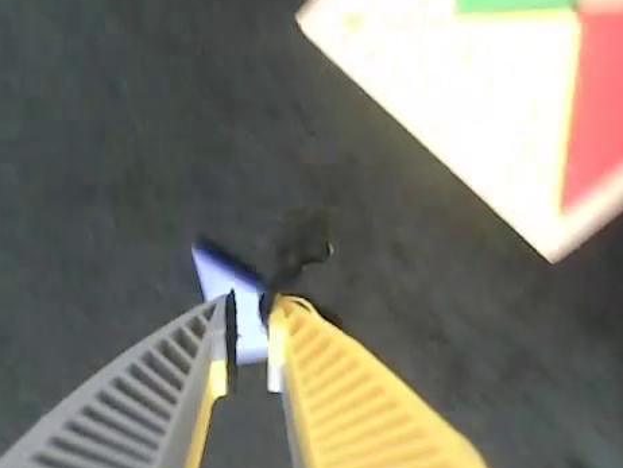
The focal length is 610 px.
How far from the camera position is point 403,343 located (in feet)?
0.80

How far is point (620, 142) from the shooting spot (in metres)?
0.21

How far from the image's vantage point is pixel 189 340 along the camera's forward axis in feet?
0.37

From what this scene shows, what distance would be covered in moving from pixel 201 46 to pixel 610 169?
14.3 centimetres

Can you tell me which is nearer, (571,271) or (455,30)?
(455,30)

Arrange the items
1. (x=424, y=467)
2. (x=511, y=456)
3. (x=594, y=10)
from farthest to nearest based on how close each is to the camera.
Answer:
(x=511, y=456)
(x=594, y=10)
(x=424, y=467)

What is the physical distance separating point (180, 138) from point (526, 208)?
0.12 metres

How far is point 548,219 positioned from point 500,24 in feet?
0.23

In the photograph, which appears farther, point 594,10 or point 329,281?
point 329,281

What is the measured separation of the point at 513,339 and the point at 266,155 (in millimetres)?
118

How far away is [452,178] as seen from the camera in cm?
22.0

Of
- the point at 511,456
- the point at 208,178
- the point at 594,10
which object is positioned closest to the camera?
the point at 594,10

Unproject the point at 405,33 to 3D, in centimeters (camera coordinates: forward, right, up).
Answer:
(19.8, 3.0, 6.4)

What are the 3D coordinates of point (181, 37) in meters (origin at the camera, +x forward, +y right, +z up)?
(0.203, -0.044, 0.066)

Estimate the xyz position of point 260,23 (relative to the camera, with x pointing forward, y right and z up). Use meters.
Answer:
(0.201, -0.017, 0.070)

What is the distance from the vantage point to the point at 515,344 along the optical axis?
243mm

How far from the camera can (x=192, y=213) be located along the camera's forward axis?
227 mm

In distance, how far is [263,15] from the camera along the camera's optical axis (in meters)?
0.20

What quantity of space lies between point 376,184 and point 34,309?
0.15m

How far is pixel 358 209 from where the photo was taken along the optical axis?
0.23 meters

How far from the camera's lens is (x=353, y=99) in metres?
0.21

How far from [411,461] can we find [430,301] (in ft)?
0.51

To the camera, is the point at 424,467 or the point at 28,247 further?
the point at 28,247
